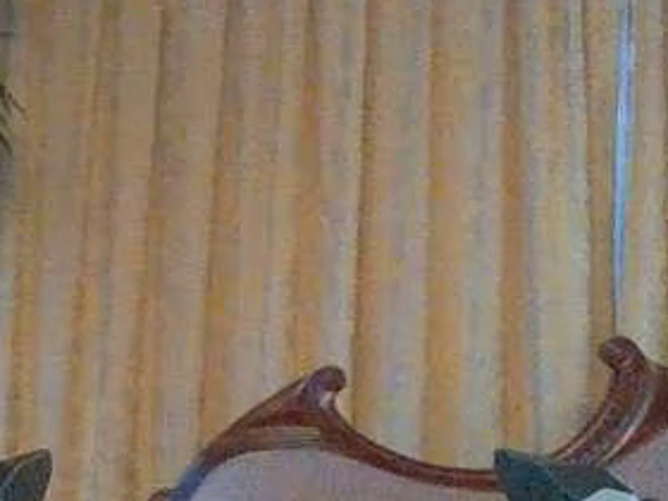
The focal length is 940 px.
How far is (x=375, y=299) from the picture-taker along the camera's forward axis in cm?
237.6

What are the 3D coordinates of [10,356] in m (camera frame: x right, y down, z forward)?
(-0.833, 0.273, 2.339)

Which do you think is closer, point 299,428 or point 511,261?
point 299,428

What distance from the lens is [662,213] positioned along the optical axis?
2383 mm

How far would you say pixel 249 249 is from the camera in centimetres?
237.5

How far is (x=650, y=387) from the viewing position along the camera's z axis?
187.2 centimetres

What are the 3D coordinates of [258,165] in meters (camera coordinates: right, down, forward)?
(-0.194, -0.217, 2.387)

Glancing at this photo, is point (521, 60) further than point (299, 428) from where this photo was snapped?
Yes

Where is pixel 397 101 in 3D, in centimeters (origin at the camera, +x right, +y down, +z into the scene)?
(15.5, -37.9, 240.3)

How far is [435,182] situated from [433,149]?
0.085 meters

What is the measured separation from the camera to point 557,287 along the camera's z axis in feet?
7.747

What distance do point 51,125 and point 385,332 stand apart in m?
1.014

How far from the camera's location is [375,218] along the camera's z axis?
2.386 meters

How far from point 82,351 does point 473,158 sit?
110.9cm

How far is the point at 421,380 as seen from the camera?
2.369m

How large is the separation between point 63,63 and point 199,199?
20.15 inches

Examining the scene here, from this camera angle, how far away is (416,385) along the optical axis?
2.367 meters

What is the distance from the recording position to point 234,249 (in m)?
2.375

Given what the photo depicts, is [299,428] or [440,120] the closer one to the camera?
[299,428]

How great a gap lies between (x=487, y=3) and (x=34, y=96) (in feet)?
3.907

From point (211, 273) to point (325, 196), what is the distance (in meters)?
0.349
